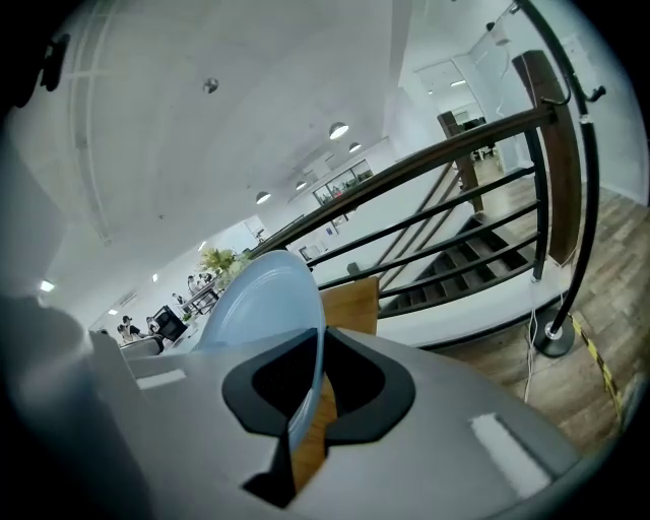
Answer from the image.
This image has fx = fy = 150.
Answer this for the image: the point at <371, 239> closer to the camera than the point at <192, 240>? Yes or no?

Yes

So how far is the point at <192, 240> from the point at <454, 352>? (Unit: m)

About 5.57 m.

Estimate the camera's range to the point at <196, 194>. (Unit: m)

Around 3.49 m.

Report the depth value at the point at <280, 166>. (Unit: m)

Estimated at 5.32 m.

